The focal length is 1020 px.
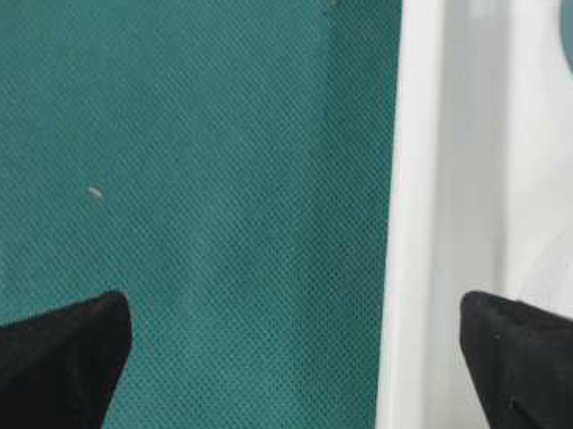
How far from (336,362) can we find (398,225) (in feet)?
0.162

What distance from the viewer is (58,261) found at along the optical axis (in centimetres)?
25.3

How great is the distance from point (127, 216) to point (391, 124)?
76 mm

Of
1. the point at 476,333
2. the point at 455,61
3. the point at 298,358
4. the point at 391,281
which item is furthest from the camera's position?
the point at 455,61

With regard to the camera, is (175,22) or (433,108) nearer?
(433,108)

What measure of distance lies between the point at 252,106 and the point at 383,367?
0.291 ft

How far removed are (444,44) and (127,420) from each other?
4.60 inches

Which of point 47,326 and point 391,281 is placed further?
point 391,281

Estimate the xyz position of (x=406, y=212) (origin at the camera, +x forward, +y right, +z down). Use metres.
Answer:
(0.224, 0.026, 0.000)

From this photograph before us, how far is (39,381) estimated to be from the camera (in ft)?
0.384

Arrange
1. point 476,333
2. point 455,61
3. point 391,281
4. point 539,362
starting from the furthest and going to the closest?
1. point 455,61
2. point 391,281
3. point 476,333
4. point 539,362

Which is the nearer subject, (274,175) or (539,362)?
(539,362)

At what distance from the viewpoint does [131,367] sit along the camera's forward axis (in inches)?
9.78

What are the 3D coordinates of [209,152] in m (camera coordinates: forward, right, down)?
(0.268, -0.020, -0.016)

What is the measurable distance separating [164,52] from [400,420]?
0.121 meters

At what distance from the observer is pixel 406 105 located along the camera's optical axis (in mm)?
230

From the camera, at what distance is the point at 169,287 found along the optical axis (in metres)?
0.256

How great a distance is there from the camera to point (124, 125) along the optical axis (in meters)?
0.266

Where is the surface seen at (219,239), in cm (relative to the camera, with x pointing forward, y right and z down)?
(26.1, -1.7, 0.6)

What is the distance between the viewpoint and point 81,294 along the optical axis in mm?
252

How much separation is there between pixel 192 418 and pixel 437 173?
84 mm

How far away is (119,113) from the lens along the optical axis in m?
0.267

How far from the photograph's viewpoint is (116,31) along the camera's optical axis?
27.4 centimetres
